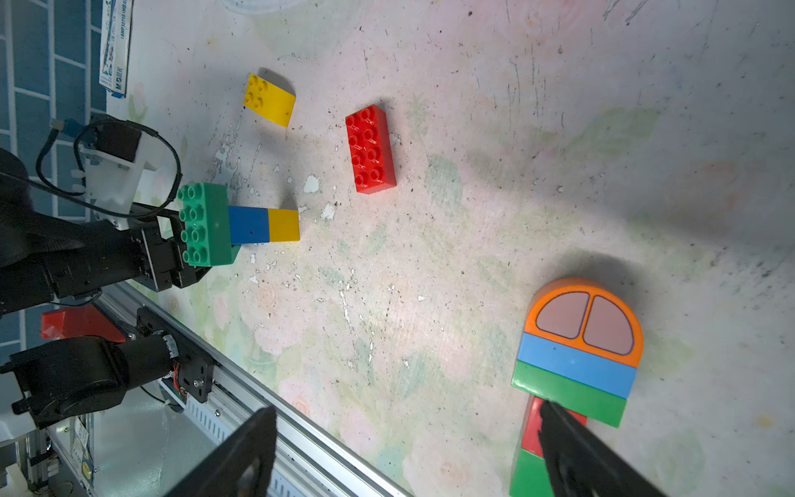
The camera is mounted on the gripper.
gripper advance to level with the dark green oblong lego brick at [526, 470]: 5.1 centimeters
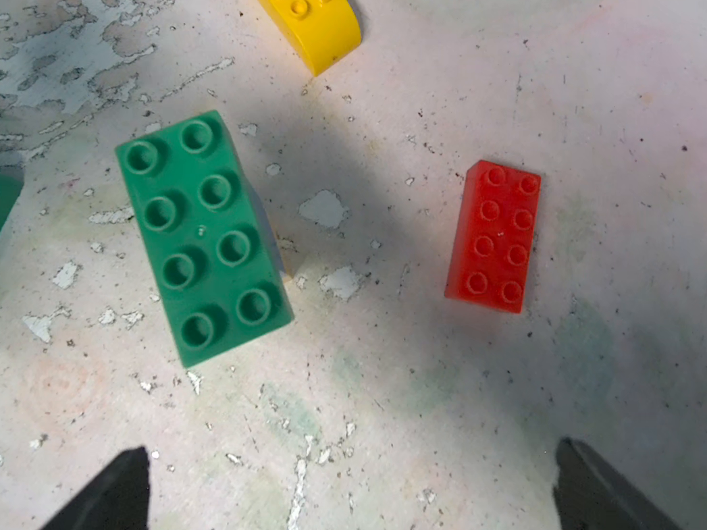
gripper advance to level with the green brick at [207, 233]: 5.0 centimeters
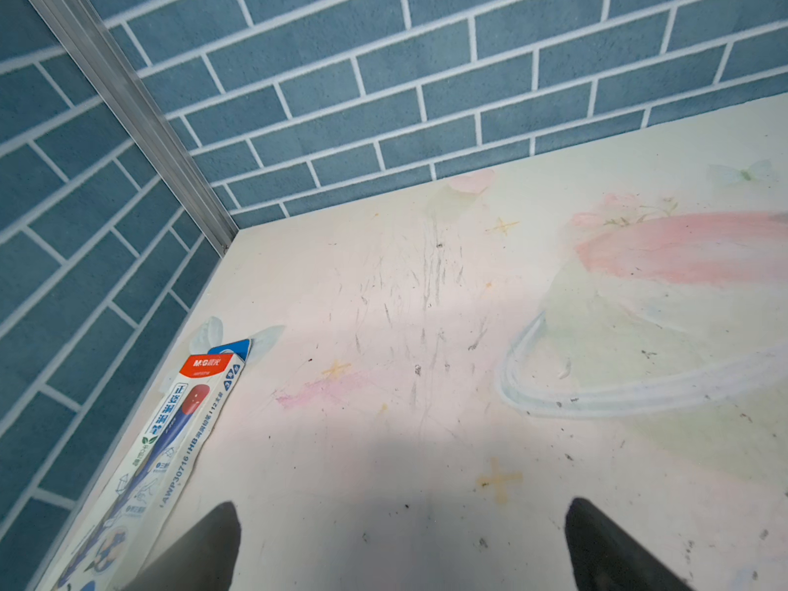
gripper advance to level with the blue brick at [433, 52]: 37.9 centimeters
